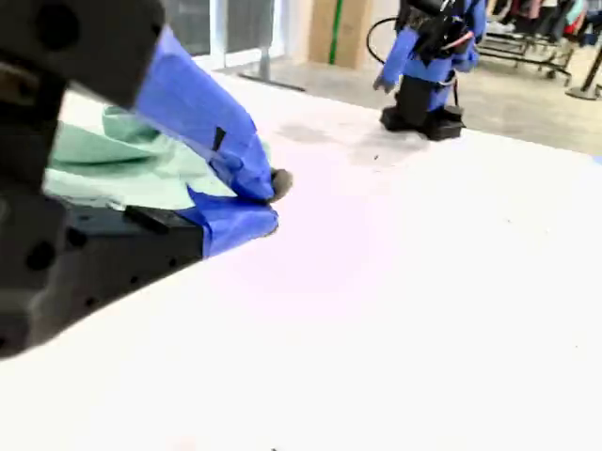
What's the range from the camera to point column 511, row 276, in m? 0.276
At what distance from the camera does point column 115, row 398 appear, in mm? 168
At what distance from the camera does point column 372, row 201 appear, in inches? 13.8
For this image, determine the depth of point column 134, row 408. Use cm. 16.5
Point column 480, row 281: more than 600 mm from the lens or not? no
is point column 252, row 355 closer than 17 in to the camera yes
